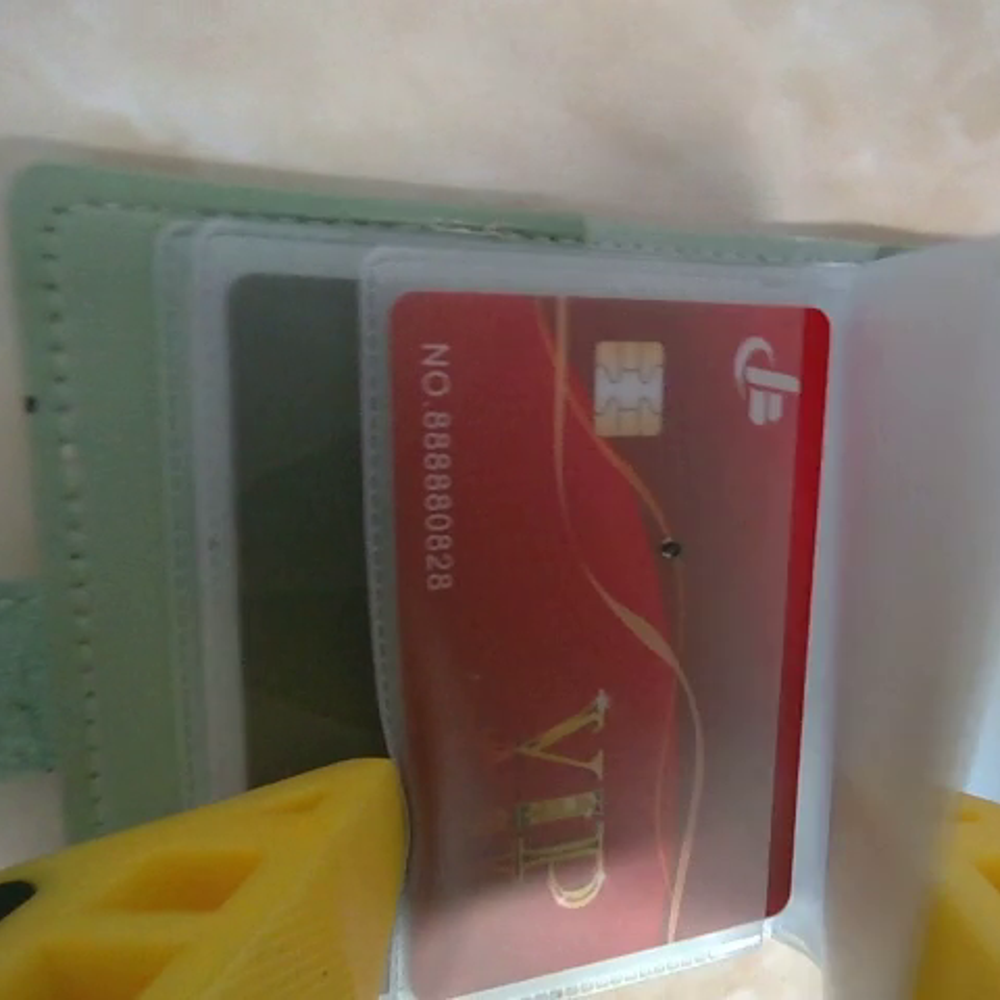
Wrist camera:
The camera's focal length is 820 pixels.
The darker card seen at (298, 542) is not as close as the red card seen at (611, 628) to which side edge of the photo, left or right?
right
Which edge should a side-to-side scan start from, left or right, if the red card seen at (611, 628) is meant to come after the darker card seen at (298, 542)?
left
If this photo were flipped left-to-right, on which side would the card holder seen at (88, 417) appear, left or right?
right
